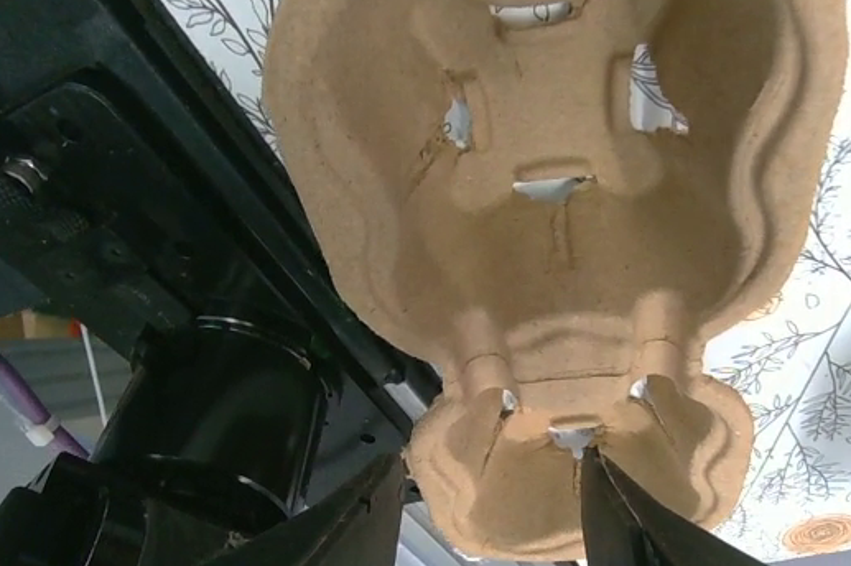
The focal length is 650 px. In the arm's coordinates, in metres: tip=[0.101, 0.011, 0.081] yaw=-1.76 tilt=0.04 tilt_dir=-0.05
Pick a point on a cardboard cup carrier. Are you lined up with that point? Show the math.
Cardboard cup carrier: at (547, 224)
Where the gripper would land: (492, 362)
Error right in the image ≈ 0.015 m
Error up in the image ≈ 0.022 m
Image right, in the arm's axes = (cos(yaw), sin(yaw)) = (cos(-1.76), sin(-1.76)) = (-0.188, -0.982)
Image up, in the arm's axes = (-sin(yaw), cos(yaw)) = (0.982, -0.188)
Move = error right × image right + error up × image up = 0.015 × (-0.188, -0.982) + 0.022 × (0.982, -0.188) = (0.019, -0.019) m
Target = tip + move = (0.101, 0.011) + (0.019, -0.019) = (0.120, -0.008) m
Distance to move = √(0.019² + (-0.019)²) = 0.027 m
Lined up (within 0.02 m)? 0.027 ≥ 0.02, so no
